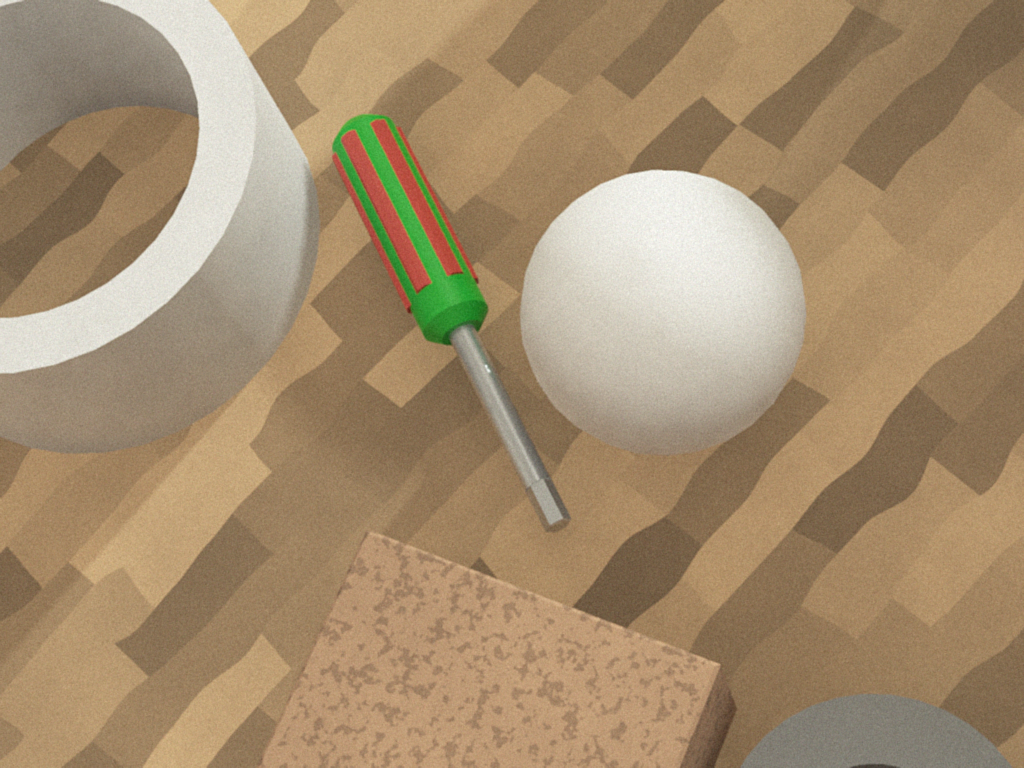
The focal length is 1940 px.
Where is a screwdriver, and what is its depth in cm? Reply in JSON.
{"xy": [435, 281], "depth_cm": 41.4}
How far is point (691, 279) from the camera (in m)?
0.360
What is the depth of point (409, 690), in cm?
35.7
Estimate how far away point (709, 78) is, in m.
0.438
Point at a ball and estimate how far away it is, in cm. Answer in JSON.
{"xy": [663, 312], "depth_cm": 35.9}
